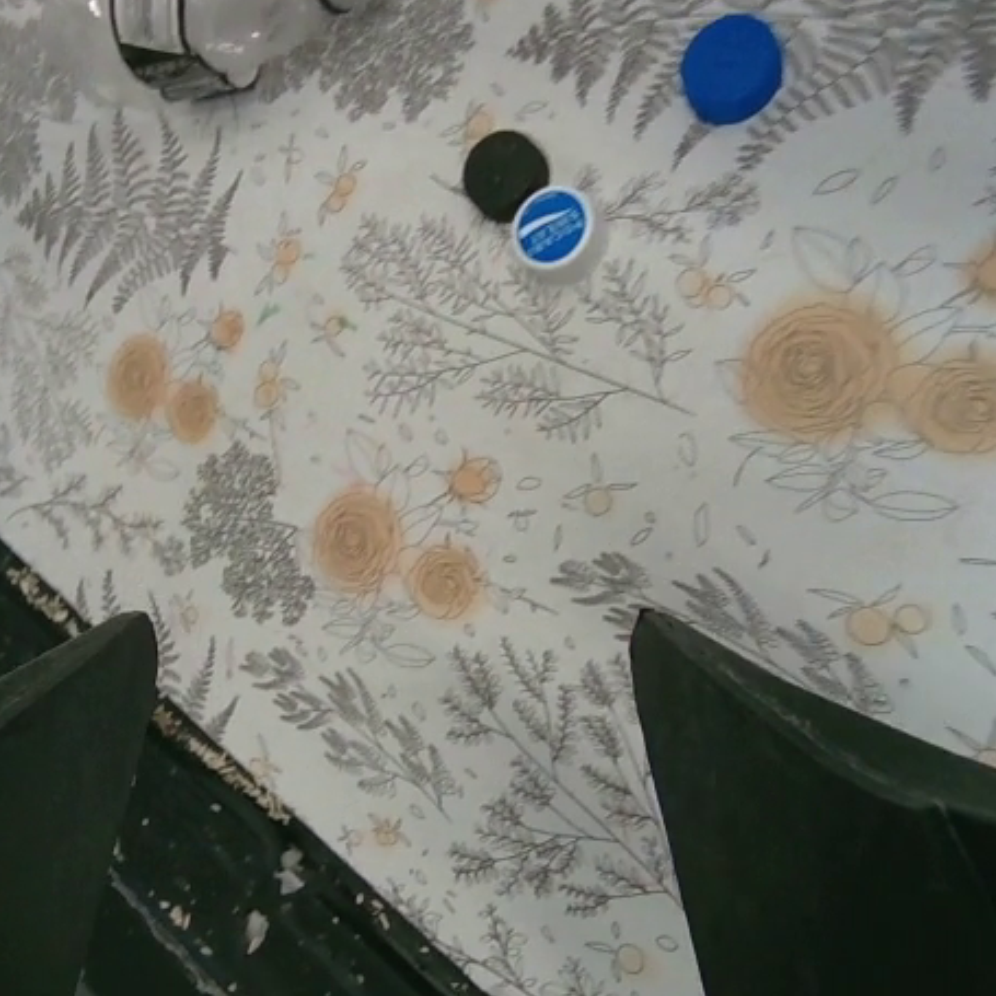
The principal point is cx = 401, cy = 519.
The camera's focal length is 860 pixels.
Relative to the point where the closed fingertips meet, find the position of the blue label along the camera axes x right, y down, z forward. Give the answer in inches. -> (2.1, -4.7, 5.4)
If the gripper's fingertips are the origin and the axes are the camera's (x right, y down, z forward), what are the bottle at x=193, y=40's coordinates in inches? -> (-3.1, -8.0, 7.0)
